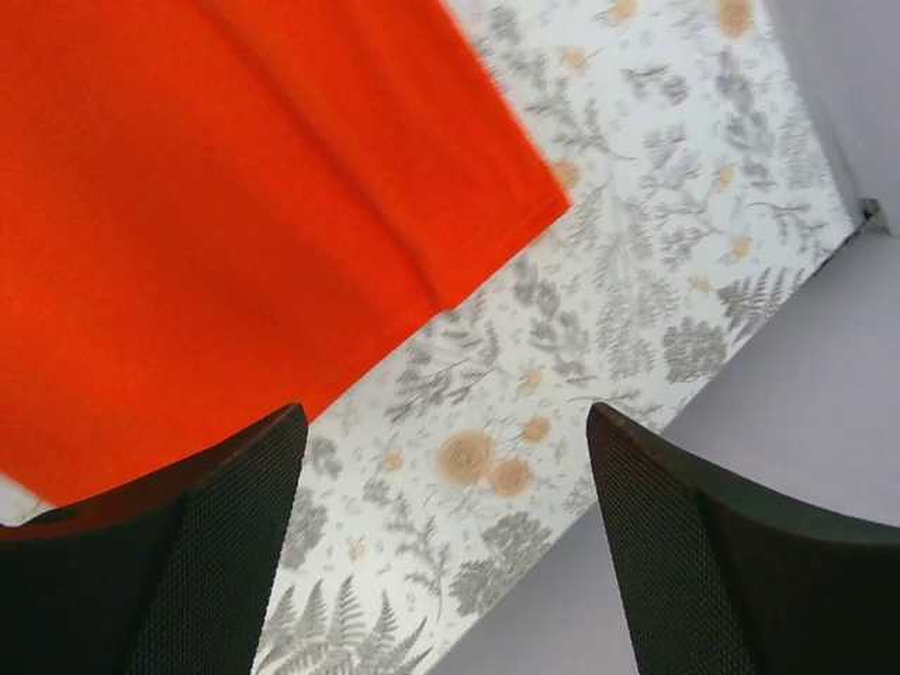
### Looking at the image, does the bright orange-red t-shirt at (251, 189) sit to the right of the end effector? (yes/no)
no

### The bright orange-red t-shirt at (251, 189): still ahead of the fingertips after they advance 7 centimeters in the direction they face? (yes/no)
yes

